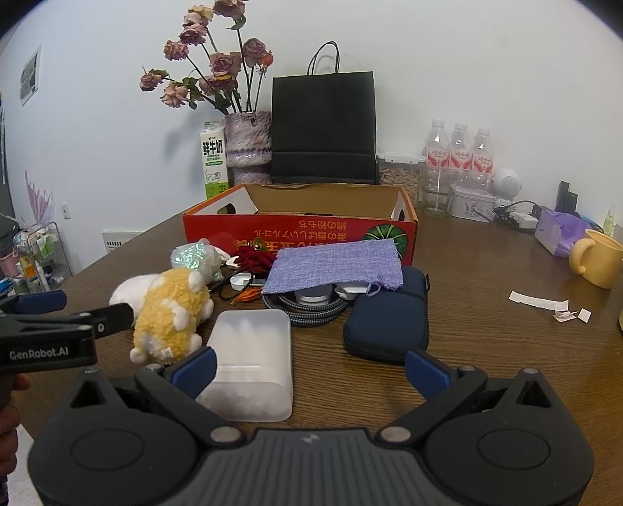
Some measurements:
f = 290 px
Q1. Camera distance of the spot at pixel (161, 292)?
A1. around 238 millimetres

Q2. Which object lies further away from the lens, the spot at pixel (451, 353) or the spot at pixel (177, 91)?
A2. the spot at pixel (177, 91)

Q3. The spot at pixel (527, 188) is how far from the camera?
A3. around 620 millimetres

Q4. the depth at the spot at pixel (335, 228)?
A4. around 357 millimetres

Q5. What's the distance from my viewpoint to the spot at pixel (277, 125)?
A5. around 639 millimetres

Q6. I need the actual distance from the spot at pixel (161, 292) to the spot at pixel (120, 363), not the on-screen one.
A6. around 88 millimetres

